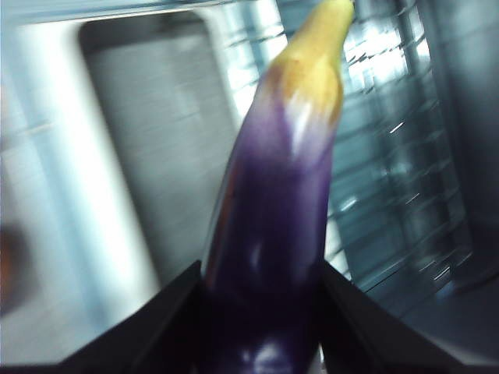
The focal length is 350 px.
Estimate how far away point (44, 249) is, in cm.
21.1
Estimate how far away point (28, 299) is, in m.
0.206
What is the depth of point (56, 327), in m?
0.213
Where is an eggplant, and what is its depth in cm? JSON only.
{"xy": [272, 227], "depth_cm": 8.6}
